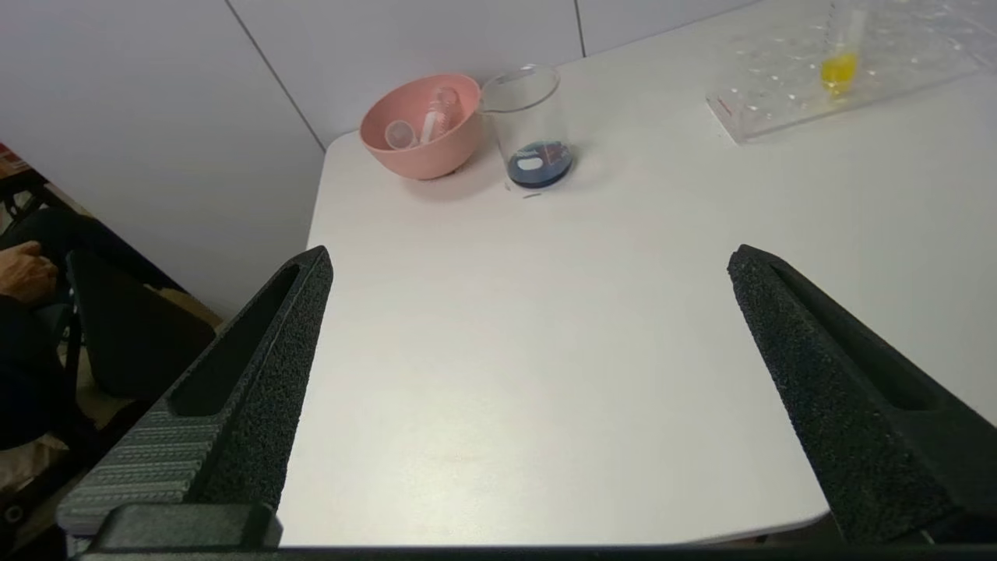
Is the container near (x=529, y=125) narrow enough relative to a 5 inches gripper opening?
=> Yep
Toward the container near (x=529, y=125), how far does the pink bowl near (x=425, y=155) need to go in each camera direction: left/right, up/down, forward/back? In inches, please.
=> 4.3 to the right, then 1.0 up, then 0.8 back
